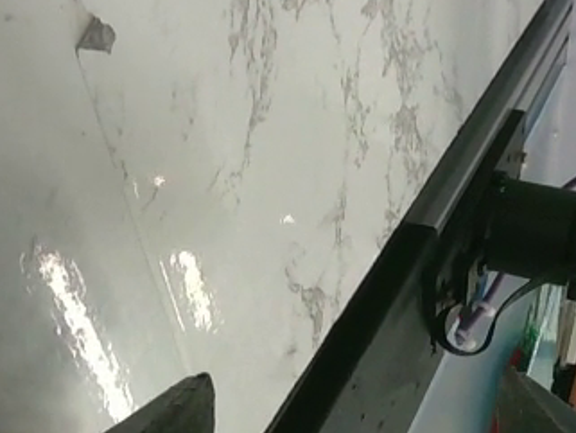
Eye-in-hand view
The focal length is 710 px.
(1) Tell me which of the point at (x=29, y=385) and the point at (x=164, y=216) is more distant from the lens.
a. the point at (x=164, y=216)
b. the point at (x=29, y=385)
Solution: a
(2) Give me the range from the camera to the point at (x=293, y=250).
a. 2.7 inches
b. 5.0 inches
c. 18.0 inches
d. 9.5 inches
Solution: d
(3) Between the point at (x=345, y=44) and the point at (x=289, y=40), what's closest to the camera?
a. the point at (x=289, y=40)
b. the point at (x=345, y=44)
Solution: a
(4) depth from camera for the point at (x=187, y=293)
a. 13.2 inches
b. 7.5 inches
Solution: b
